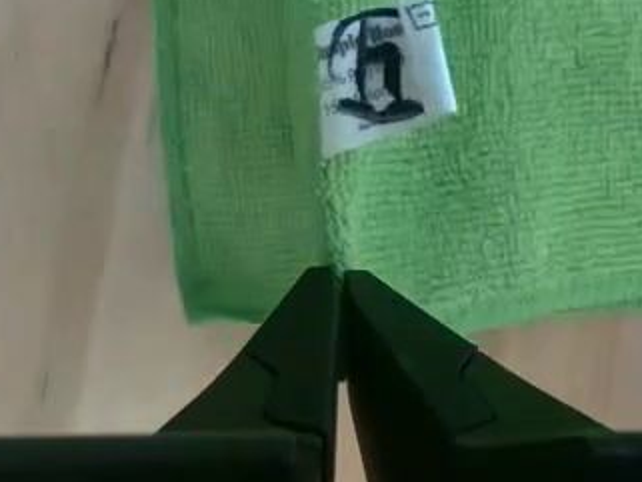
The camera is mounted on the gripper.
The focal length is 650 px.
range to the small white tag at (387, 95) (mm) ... 130
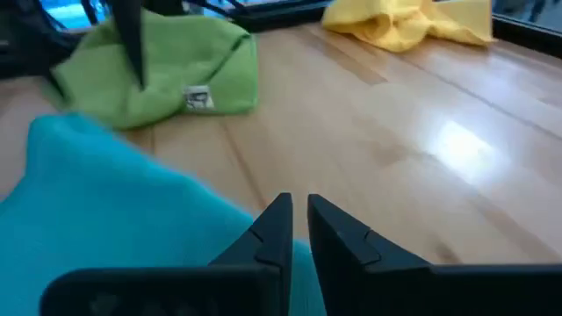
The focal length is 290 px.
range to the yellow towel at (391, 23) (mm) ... 339
